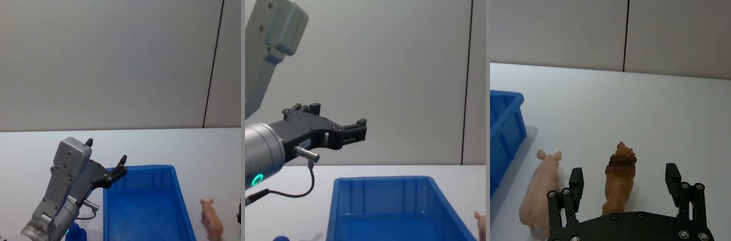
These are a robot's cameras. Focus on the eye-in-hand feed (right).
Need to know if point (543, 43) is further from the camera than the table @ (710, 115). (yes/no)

Yes

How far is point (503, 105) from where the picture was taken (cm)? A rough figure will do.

31 centimeters.

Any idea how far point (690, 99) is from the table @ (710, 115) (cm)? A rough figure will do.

6 centimeters

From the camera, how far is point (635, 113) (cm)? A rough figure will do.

40 centimeters, roughly.

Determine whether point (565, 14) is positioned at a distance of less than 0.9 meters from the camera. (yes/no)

Yes

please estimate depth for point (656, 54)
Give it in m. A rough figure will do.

0.51 meters or so.

